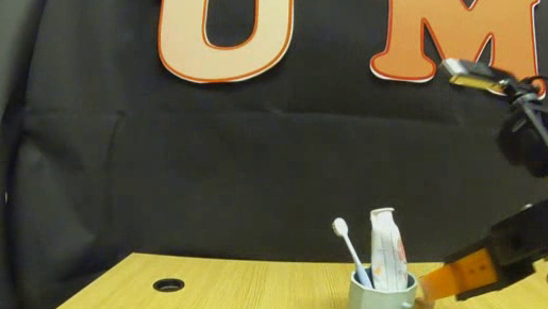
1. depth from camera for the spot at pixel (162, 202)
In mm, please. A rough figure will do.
704
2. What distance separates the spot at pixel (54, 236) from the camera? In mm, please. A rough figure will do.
636
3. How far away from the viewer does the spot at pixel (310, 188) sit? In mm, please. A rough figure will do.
673
